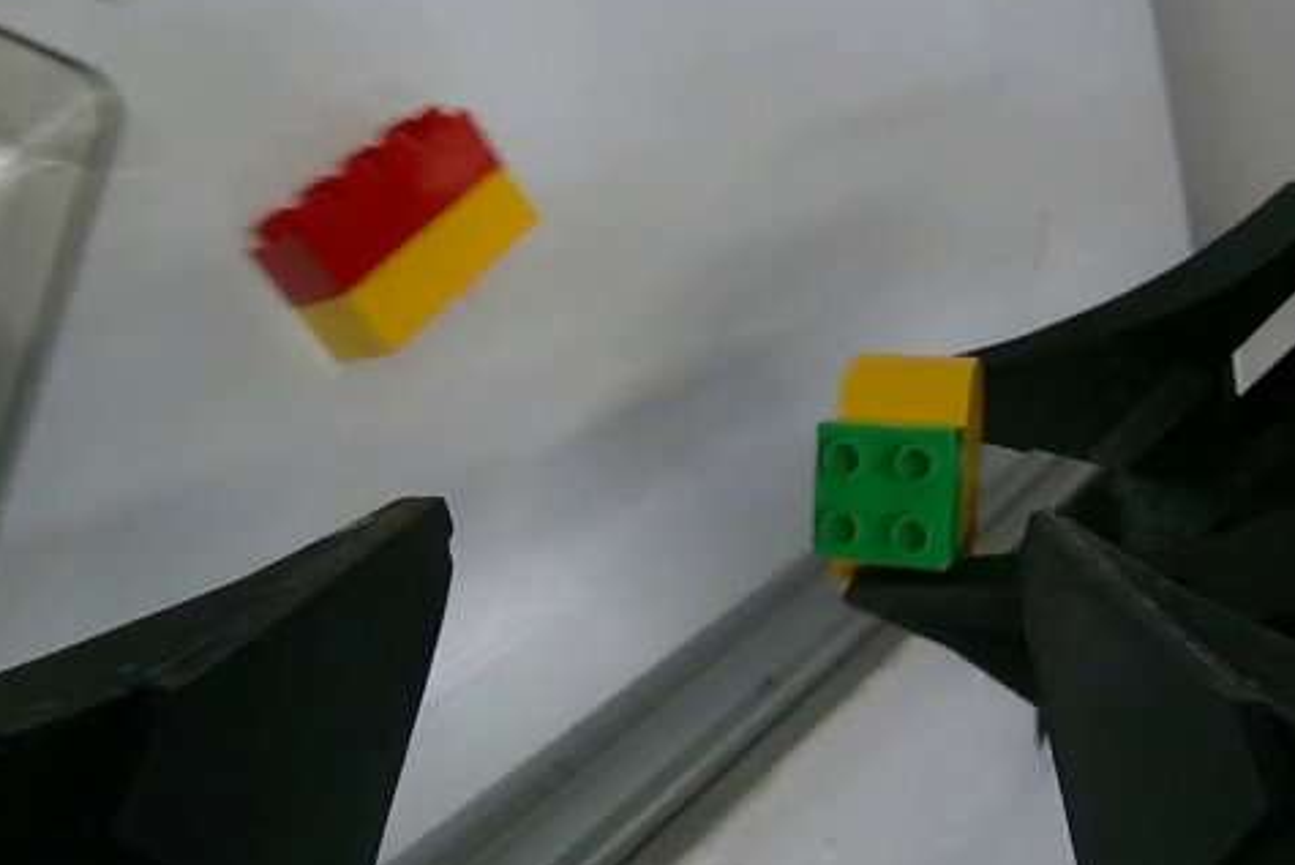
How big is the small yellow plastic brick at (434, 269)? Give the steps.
True size ~ 6.8 cm
Endpoints: (329, 345), (528, 202)
Size in the image = sqrt((528 - 329)**2 + (345 - 202)**2) = 245 px
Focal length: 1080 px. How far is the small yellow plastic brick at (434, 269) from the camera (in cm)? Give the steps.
Distance from the camera = focal length * true size / size in the image = 1080 * 6.8 / 245 = 30.0 cm
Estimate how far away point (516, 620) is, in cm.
33.9
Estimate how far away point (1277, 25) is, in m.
0.746
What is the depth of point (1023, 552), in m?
0.145
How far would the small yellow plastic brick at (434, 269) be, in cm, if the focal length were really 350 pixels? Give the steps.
Distance from the camera = focal length * true size / size in the image = 350 * 6.8 / 245 = 9.7 cm
